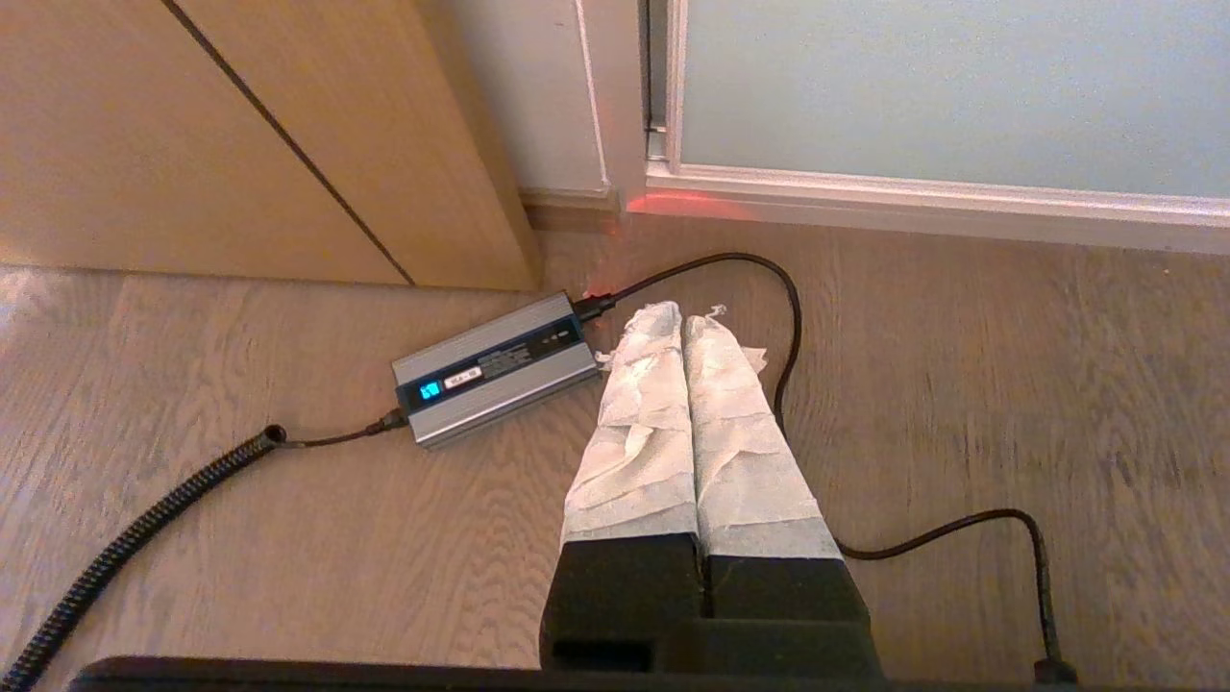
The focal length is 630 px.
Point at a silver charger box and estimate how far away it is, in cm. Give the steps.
Location: (494, 370)
Endpoints: (399, 409), (581, 332)
Size in the image = √((581 − 399)² + (409 − 332)²) = 198 px
Actual size ≈ 22.3 cm
Depth = focal length × actual size ÷ size in the image = 630 × 22.3 ÷ 198 = 71.0 cm
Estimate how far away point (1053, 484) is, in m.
0.696
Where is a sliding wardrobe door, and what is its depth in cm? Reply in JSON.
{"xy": [941, 87], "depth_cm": 60.3}
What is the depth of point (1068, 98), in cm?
59.8
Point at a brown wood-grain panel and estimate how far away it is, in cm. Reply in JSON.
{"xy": [239, 134], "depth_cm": 52.1}
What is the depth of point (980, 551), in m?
0.678
